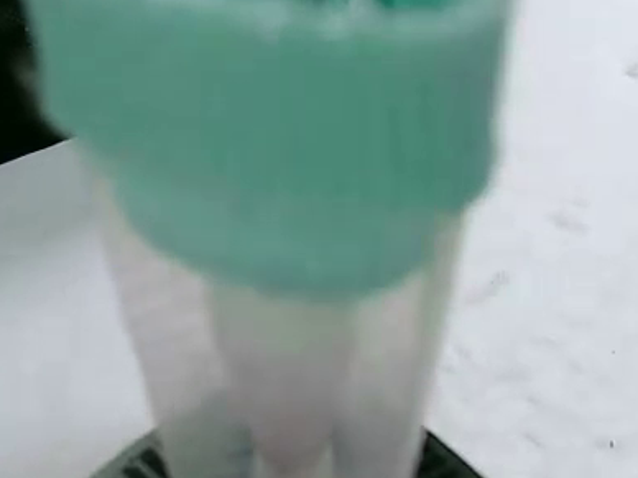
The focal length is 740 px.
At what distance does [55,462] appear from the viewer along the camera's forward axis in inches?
10.80

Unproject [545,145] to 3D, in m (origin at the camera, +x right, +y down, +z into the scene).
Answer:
(0.109, -0.045, 0.363)

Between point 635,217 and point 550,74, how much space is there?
0.119 meters

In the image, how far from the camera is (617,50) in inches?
16.08

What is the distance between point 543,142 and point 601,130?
27 mm

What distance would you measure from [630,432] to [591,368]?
0.028 meters

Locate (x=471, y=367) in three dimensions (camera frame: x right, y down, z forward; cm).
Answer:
(5.7, 4.8, 27.8)

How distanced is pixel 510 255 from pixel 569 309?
3.7 cm

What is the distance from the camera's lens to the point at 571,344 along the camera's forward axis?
0.276m

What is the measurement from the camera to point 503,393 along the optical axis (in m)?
0.267

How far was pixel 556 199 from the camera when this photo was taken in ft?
1.096

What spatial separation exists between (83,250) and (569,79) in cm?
26.7

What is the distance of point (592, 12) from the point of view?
442 millimetres

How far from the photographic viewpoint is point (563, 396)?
26.1cm

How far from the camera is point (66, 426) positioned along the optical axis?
0.286 m

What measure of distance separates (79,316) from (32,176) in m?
0.131

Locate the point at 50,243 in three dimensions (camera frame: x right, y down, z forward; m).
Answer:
(-0.137, 0.003, 0.377)

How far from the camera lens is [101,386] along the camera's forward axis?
297 millimetres
